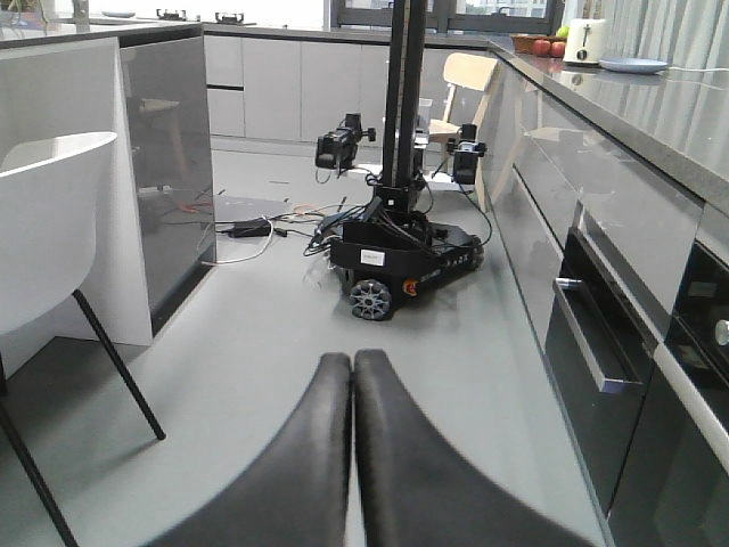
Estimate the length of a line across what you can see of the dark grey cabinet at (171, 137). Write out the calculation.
Real size: about 87.3 cm
Opposite edges: (161, 43), (188, 293)
Size in the image = sqrt((188 - 161)^2 + (293 - 43)^2) = 251 px
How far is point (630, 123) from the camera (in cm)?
105.0
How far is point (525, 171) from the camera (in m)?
2.040
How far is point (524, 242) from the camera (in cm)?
201.0
